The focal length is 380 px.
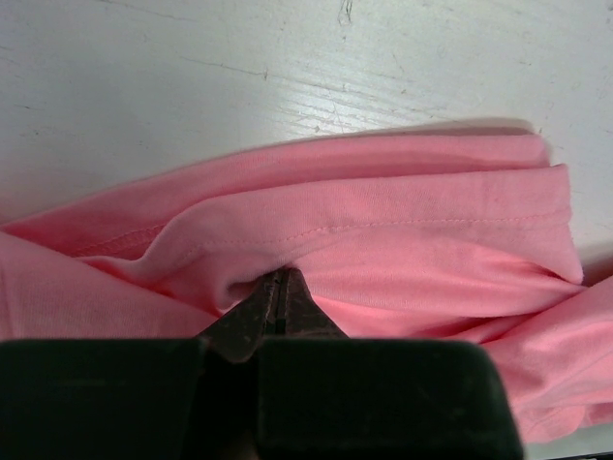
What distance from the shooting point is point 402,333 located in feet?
0.60

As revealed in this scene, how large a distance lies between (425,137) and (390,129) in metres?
0.01

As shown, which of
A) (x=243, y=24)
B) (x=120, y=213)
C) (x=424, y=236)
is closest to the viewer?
(x=243, y=24)

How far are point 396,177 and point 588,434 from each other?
16.51 inches

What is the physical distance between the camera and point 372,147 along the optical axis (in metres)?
0.12

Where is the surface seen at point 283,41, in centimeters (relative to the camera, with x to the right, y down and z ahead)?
(-0.6, -4.8, 9.7)

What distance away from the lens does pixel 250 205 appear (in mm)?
122

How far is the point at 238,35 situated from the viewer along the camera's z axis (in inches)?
3.71

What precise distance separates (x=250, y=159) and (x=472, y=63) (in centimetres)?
7.1

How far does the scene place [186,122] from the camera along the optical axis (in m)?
0.10

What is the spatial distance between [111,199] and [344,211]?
0.242ft

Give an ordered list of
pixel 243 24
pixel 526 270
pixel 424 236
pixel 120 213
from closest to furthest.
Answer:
pixel 243 24
pixel 120 213
pixel 424 236
pixel 526 270

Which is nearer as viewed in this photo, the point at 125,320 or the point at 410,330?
the point at 125,320

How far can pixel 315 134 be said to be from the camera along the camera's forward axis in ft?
0.38

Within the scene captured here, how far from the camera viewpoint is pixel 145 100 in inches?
3.90

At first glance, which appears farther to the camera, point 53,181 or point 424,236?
point 424,236

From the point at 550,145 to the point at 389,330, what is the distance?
0.10 m

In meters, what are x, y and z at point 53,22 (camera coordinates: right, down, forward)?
(-0.057, -0.047, 0.085)

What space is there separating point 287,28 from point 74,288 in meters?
0.10

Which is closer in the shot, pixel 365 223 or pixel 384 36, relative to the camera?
pixel 384 36

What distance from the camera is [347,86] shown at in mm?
108

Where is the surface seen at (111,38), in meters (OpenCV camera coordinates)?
(-0.046, -0.045, 0.089)

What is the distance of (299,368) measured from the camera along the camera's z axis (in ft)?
0.11
